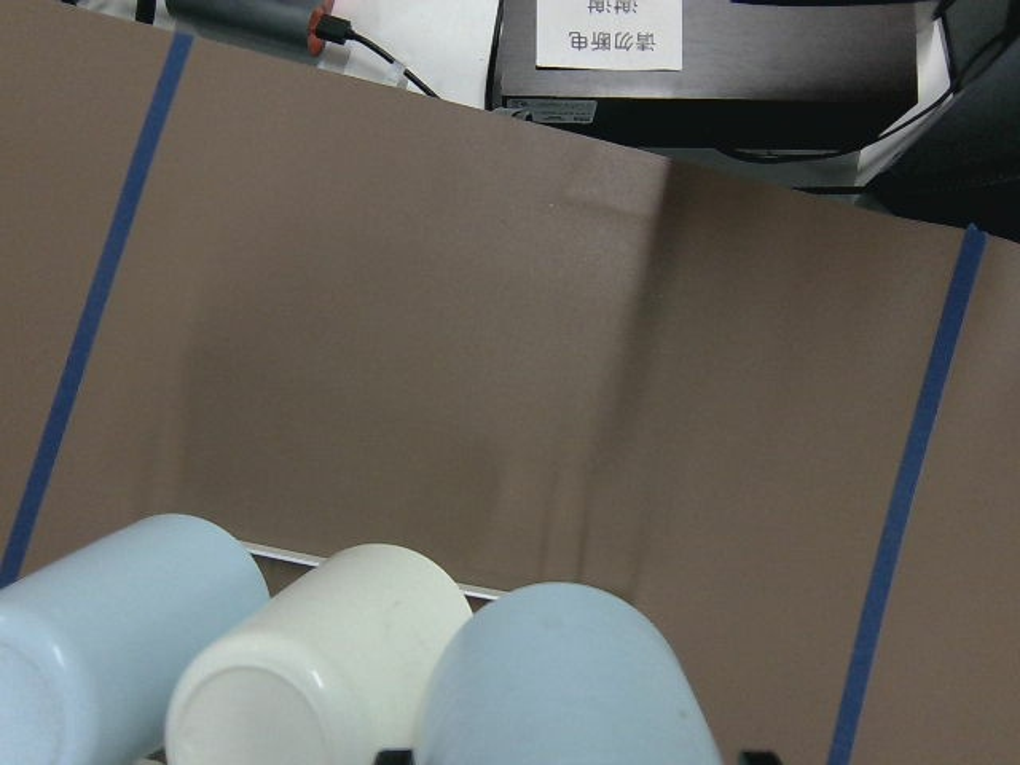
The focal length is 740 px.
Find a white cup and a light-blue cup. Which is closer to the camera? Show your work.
White cup: pixel (316, 681), depth ~ 18.8 cm
Light-blue cup: pixel (558, 676), depth ~ 15.1 cm
Depths: 15.1 < 18.8
Closer: light-blue cup
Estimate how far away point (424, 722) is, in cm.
16.8
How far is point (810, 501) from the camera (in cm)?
35.0
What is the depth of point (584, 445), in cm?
35.3
